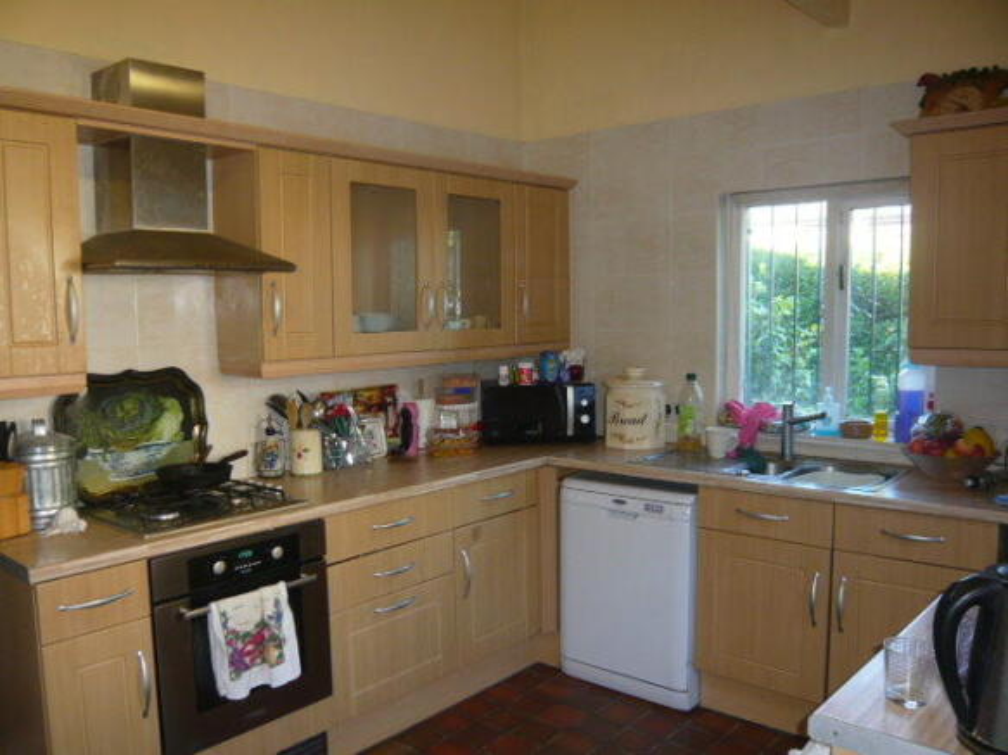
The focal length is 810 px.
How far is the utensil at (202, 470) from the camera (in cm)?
283.2
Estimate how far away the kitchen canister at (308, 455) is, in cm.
333.6
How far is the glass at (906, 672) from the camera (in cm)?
125.5
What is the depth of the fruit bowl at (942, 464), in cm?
302.6
